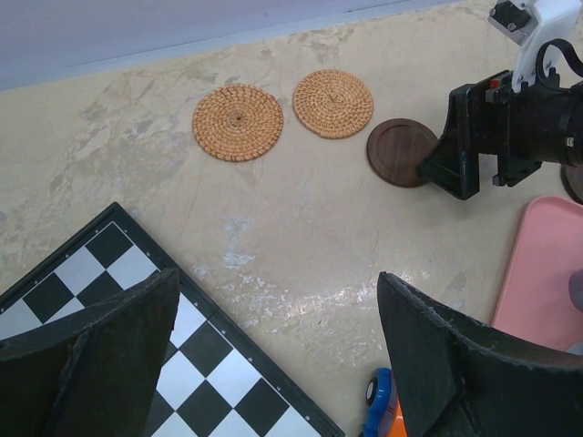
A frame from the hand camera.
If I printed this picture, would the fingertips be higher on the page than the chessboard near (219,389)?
yes
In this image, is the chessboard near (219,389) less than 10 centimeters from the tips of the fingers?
no
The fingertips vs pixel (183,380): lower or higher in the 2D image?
higher
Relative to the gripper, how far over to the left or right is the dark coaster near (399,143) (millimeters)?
130 millimeters to the right
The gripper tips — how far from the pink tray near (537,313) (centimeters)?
34.0 centimeters
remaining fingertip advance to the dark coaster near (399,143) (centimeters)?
26.6 centimeters
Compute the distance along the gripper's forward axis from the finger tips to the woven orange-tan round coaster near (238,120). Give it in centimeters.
29.1 centimeters
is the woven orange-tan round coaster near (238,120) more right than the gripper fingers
no
